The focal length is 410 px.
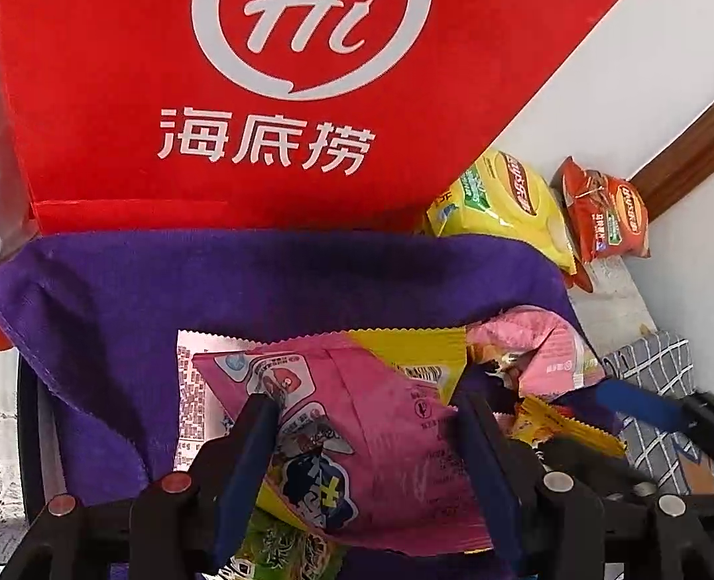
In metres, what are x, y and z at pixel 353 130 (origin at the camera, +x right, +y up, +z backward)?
(-0.002, 0.070, -0.171)

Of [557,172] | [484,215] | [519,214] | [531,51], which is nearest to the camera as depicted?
[531,51]

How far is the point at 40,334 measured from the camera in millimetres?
132

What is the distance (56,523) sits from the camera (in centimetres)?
5.4

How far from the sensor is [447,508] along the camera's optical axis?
0.349 ft

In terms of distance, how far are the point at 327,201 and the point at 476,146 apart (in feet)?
0.273

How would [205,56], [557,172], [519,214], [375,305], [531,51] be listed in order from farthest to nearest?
1. [557,172]
2. [519,214]
3. [375,305]
4. [531,51]
5. [205,56]

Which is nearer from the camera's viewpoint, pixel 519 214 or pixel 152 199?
pixel 152 199

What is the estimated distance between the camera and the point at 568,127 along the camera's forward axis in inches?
14.72

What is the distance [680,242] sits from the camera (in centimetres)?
47.6

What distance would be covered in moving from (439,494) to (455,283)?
18.2 cm

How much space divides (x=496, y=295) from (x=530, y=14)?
0.196 m

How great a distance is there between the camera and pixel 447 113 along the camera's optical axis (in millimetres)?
173

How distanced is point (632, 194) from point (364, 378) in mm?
529

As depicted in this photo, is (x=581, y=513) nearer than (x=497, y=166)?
Yes

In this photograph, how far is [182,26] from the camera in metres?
0.106

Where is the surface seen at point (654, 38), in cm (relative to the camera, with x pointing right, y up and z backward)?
(28.8, 25.0, -26.1)

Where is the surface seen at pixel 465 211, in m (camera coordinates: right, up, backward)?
(0.076, 0.056, -0.278)

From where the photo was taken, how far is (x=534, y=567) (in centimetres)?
5.7

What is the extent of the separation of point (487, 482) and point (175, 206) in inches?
6.86

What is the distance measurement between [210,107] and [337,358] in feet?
0.353

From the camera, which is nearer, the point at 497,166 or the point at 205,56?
the point at 205,56

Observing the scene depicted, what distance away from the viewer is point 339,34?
4.98 inches
